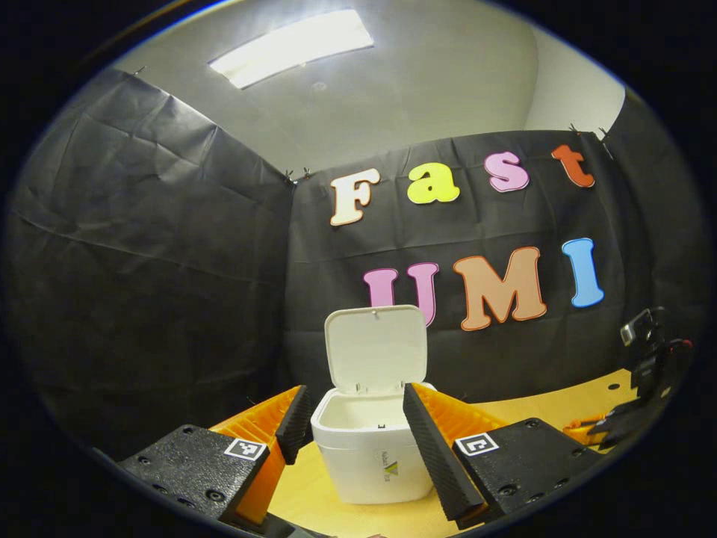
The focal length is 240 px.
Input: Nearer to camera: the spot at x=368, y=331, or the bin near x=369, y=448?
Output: The bin near x=369, y=448.
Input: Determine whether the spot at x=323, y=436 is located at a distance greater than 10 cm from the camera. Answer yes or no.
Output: Yes.
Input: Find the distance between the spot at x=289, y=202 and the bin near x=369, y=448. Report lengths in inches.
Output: Around 48 in.
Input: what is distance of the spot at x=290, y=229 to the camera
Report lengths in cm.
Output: Around 116 cm.
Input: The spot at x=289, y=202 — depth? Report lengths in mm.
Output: Around 1175 mm.
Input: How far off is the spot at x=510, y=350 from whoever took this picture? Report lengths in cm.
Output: Around 70 cm.
